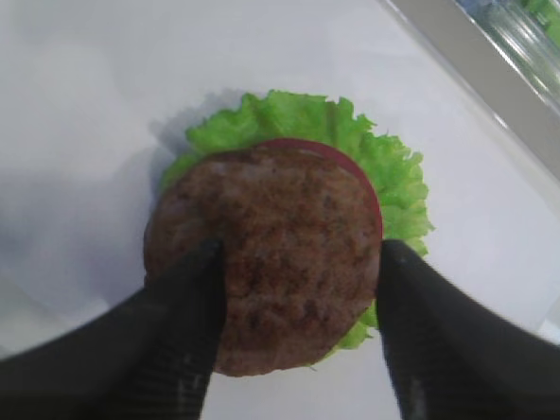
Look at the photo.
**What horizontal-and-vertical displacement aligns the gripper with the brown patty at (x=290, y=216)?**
4 mm left and 0 mm up

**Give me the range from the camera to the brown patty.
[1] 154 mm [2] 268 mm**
[1] 154 mm

